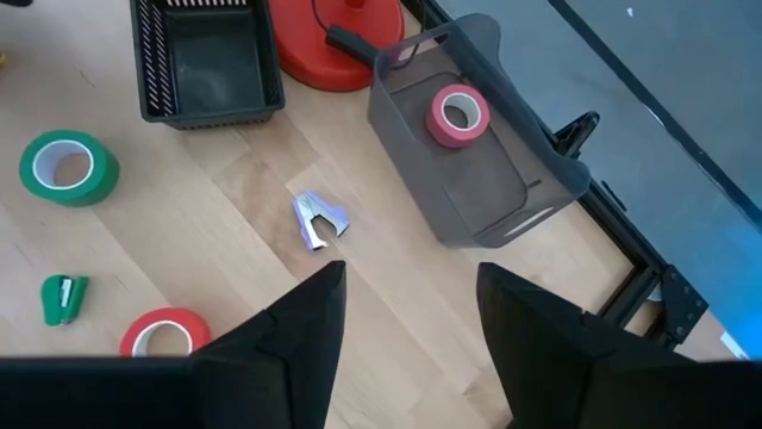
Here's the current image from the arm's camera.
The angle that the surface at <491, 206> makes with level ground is 1°.
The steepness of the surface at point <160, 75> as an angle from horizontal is 78°.
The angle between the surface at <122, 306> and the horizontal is 0°.
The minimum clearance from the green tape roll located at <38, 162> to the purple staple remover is 0.150 m.
